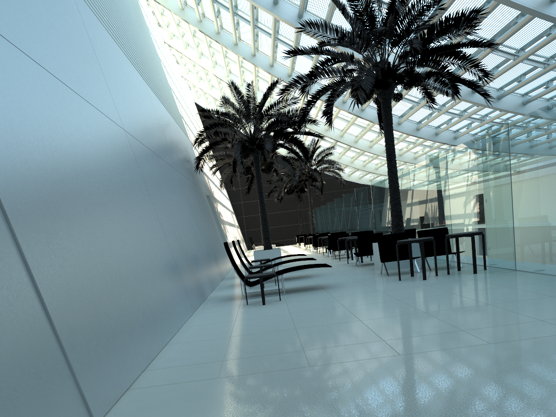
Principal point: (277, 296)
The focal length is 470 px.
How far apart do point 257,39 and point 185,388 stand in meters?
20.8

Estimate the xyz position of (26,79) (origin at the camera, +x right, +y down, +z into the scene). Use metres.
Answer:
(-2.33, -2.02, 4.40)

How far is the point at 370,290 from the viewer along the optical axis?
8420 millimetres

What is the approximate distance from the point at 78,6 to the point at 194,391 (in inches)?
284

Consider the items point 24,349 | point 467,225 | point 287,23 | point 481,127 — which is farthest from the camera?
point 287,23

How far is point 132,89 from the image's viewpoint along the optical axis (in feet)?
33.7

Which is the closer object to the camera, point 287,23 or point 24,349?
point 24,349

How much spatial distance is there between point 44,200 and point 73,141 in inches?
60.3

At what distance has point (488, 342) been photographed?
4.31 meters

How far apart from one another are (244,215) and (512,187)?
113 ft

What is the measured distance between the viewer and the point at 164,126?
1350 cm

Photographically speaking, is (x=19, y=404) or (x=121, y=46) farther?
(x=121, y=46)

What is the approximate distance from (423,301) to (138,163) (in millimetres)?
5217

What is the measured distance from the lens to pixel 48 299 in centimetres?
334

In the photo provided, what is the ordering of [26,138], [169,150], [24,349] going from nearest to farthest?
[24,349] → [26,138] → [169,150]

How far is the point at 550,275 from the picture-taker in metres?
7.70

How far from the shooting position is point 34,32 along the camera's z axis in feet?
16.7

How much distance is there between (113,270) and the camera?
4928 millimetres

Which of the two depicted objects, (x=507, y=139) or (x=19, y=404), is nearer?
(x=19, y=404)

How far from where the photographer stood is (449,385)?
3357 millimetres

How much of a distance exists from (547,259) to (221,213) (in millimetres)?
18680

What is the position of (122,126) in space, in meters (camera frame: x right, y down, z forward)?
(-2.58, -2.83, 7.87)

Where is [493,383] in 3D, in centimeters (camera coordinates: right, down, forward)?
(150, 60, 328)
